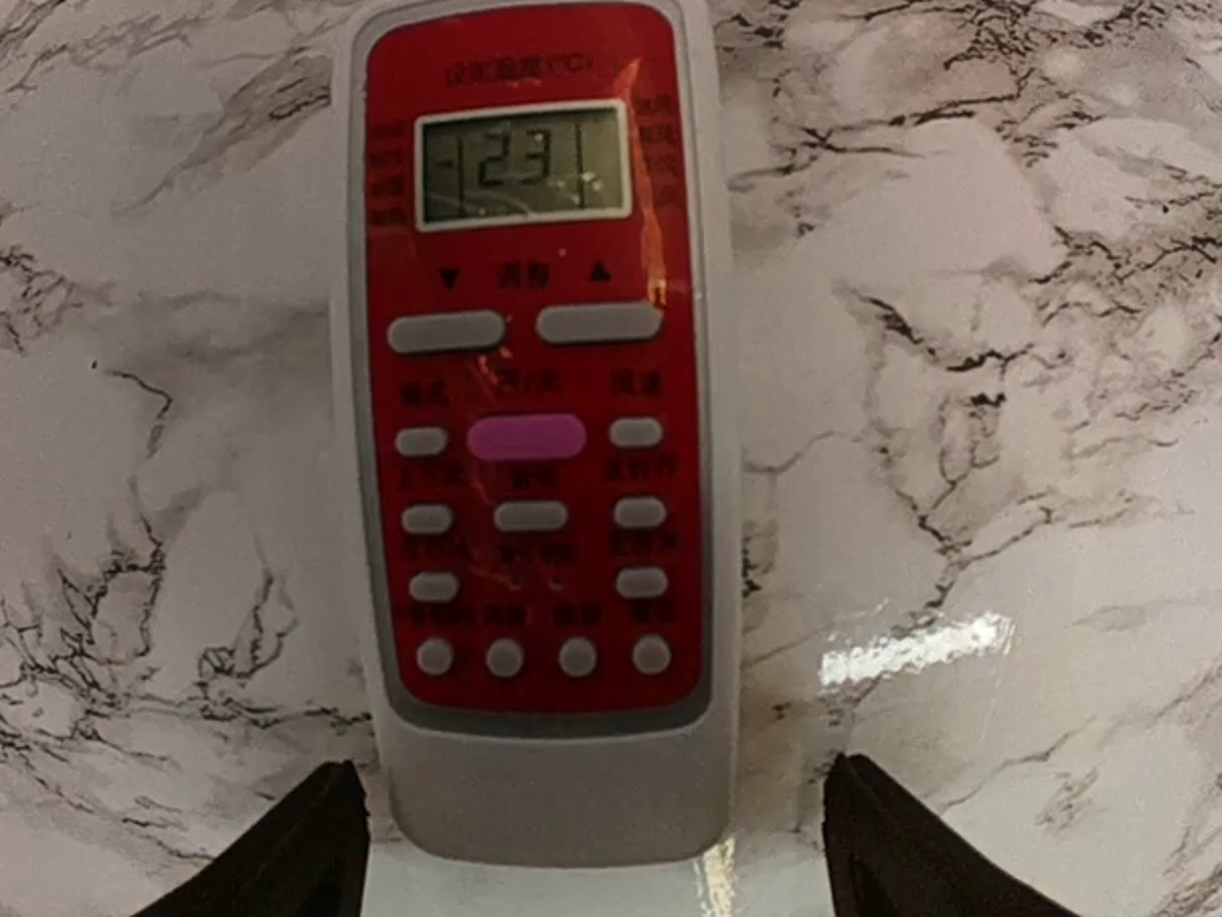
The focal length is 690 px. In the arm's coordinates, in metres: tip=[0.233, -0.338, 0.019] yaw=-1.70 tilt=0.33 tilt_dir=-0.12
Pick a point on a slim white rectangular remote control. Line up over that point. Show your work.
Slim white rectangular remote control: at (537, 365)
Spot straight below the gripper: (594, 801)
Offset right in the image ≈ -0.005 m
Offset up in the image ≈ 0.064 m
Image right, in the arm's axes = (cos(yaw), sin(yaw)) = (cos(-1.70), sin(-1.70)) = (-0.129, -0.992)
Image up, in the arm's axes = (-sin(yaw), cos(yaw)) = (0.992, -0.129)
Move = offset right · image right + offset up · image up = -0.005 · (-0.129, -0.992) + 0.064 · (0.992, -0.129) = (0.064, -0.003) m
Goal = tip + move = (0.233, -0.338) + (0.064, -0.003) = (0.297, -0.341) m
Distance to move = √(0.064² + (-0.003)²) = 0.064 m
Lined up before moving (within 0.02 m)? 0.064 ≥ 0.02, so no
